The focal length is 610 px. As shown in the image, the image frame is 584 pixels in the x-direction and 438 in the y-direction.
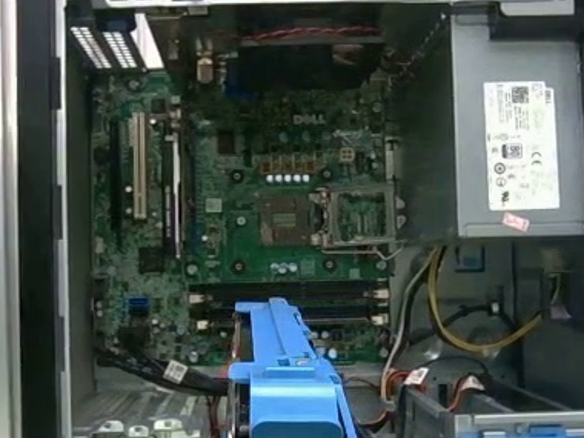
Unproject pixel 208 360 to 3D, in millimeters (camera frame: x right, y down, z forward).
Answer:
(-68, 115, 489)

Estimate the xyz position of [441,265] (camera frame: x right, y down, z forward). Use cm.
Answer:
(12.5, 3.9, 52.2)

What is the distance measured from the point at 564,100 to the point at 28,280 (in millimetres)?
335

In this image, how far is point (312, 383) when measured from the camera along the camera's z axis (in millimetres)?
120

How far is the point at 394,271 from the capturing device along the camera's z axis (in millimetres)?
515

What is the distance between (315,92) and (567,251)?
0.23m

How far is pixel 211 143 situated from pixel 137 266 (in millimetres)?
118

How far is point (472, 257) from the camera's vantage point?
52.5cm

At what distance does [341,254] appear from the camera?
19.94 inches

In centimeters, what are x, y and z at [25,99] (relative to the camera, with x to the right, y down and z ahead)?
(-15.3, -6.9, 34.2)

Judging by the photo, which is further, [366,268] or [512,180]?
[366,268]

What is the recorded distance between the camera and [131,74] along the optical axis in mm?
505

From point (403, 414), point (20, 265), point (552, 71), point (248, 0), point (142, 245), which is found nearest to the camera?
point (20, 265)

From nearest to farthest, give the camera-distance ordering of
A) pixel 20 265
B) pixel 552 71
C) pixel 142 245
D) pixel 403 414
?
1. pixel 20 265
2. pixel 552 71
3. pixel 403 414
4. pixel 142 245

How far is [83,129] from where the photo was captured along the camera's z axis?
47.4cm

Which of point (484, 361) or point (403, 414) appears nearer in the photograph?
point (403, 414)

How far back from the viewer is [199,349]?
0.49 m

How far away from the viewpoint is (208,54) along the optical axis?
1.558 feet

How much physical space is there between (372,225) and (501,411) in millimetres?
178

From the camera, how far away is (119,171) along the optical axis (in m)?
0.49

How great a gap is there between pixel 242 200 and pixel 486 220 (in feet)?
0.67

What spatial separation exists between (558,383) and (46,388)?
0.34 metres
